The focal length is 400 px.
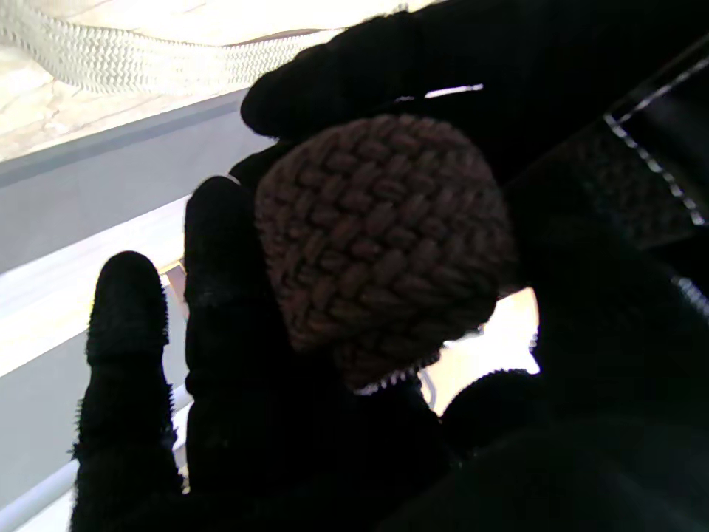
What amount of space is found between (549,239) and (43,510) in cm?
39.3

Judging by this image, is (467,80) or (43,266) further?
(43,266)

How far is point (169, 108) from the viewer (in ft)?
1.294

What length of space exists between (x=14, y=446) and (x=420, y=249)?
0.368m

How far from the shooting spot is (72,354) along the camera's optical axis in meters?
0.312

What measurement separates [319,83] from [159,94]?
0.318 metres

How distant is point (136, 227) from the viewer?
36.1cm

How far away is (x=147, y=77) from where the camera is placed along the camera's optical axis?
23.3cm

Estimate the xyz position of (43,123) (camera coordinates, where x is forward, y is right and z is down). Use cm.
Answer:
(27.9, -23.4, -10.7)

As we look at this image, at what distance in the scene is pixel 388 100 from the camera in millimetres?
104

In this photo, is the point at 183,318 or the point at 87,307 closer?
the point at 87,307

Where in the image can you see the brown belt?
(382, 236)

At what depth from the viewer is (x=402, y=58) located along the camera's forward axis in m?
0.099

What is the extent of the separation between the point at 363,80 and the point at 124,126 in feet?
1.192

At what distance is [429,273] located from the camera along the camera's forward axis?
74 millimetres

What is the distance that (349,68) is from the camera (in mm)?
98

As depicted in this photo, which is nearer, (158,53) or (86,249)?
(158,53)

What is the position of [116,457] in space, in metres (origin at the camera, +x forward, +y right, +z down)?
(0.091, -0.057, 0.046)
